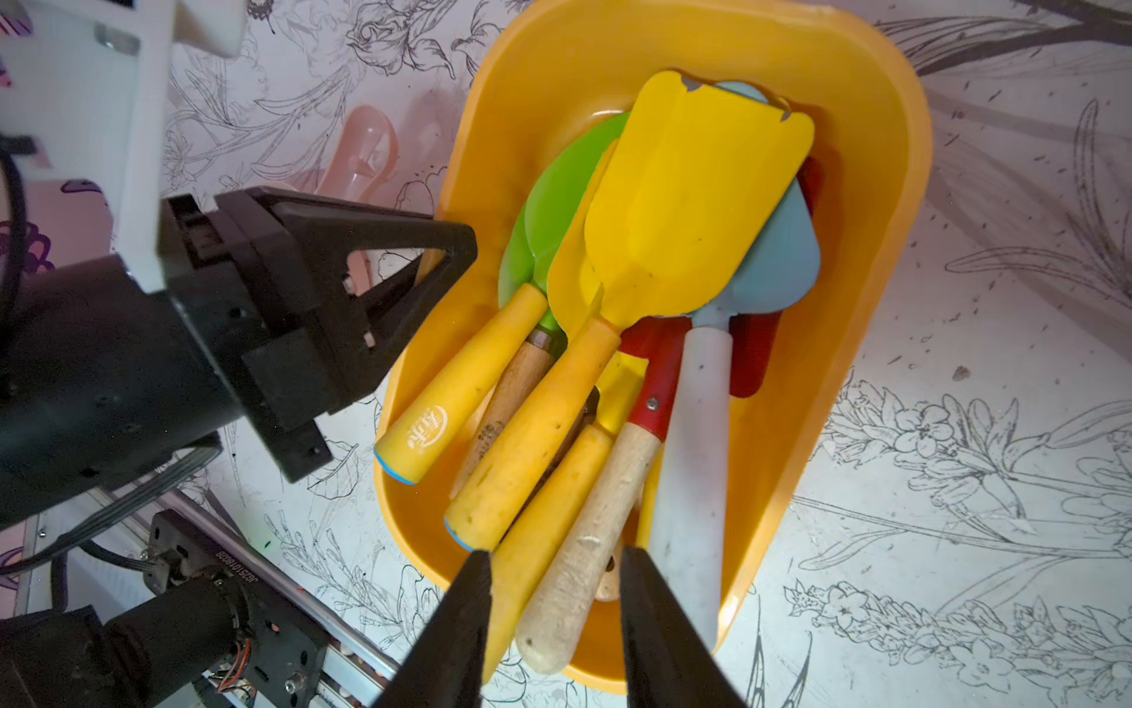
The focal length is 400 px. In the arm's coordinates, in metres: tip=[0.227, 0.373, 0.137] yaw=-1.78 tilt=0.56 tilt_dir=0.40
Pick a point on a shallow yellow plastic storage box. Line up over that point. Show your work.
Shallow yellow plastic storage box: pixel (572, 62)
Where the gripper would land: (602, 504)
Gap right in the image ≈ -0.024 m
Gap up in the image ≈ 0.167 m
Image right, in the arm's axes = (cos(yaw), sin(yaw)) = (cos(-1.78), sin(-1.78)) = (-0.208, -0.978)
Image up, in the arm's axes = (-sin(yaw), cos(yaw)) = (0.978, -0.208)
Move = gap right * image right + gap up * image up = -0.024 * (-0.208, -0.978) + 0.167 * (0.978, -0.208) = (0.168, -0.011) m
Target = tip + move = (0.227, 0.373) + (0.168, -0.011) = (0.395, 0.362) m
Length of the move = sqrt(0.168^2 + (-0.011)^2) = 0.168 m
Already lined up (within 0.02 m)? 0.168 >= 0.02, so no
